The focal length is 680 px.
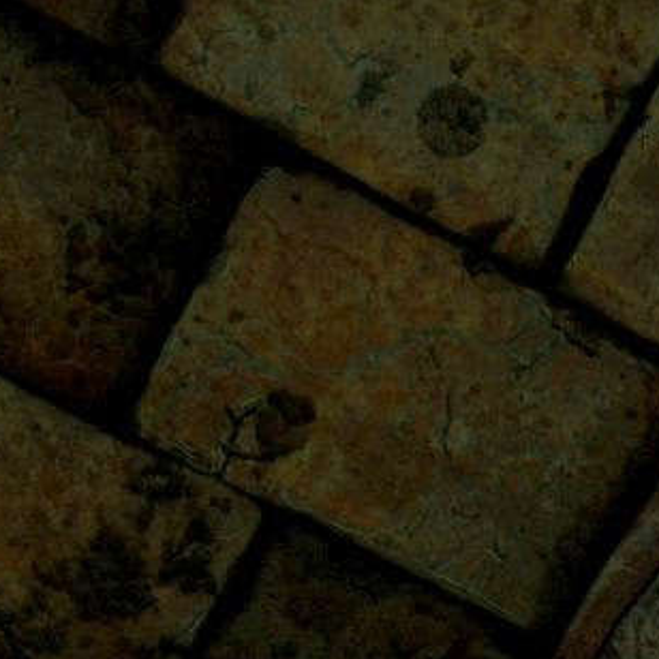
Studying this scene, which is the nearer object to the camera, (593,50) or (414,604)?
(414,604)

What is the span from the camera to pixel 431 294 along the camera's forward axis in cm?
145

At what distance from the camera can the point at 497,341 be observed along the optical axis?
1.45 meters

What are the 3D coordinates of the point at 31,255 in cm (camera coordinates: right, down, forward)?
(-60, -14, 138)

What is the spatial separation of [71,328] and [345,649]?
878 mm

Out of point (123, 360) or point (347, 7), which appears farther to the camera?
point (347, 7)

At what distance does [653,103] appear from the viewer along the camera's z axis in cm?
152

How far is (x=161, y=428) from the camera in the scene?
1371mm

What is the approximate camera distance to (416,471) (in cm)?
141

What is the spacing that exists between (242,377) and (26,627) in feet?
2.29

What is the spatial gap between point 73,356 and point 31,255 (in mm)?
215

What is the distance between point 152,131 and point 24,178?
271 millimetres

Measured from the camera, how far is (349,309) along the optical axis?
1.43 metres

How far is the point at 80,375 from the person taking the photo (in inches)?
53.8

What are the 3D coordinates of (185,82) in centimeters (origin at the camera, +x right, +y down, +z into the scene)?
(-29, -47, 144)

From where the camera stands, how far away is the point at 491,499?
4.66 ft

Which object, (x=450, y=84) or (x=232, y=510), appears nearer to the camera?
(x=232, y=510)

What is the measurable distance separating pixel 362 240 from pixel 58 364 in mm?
664

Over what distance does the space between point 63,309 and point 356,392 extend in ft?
2.03

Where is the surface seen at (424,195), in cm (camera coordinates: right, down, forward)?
(18, -25, 146)

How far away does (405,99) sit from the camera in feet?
4.85
